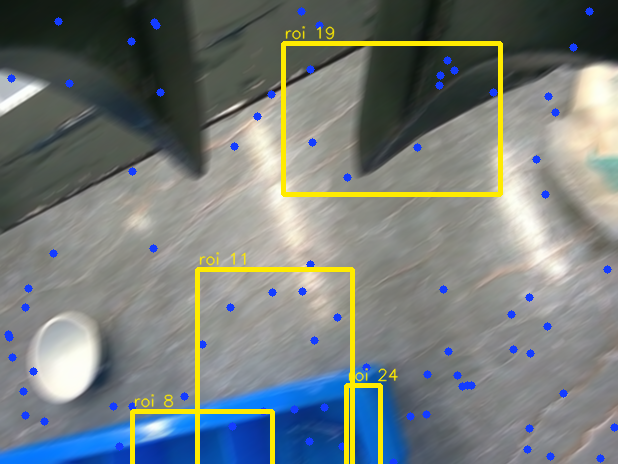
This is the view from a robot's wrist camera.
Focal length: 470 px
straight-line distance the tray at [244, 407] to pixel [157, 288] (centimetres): 16
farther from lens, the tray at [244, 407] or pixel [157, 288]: pixel [157, 288]
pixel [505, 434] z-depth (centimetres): 28
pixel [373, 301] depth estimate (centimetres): 31
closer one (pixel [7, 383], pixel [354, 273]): pixel [354, 273]
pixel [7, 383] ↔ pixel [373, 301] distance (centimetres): 33
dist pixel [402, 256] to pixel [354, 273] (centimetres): 3
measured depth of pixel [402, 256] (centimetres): 31
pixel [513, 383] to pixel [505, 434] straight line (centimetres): 3
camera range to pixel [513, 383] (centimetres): 28
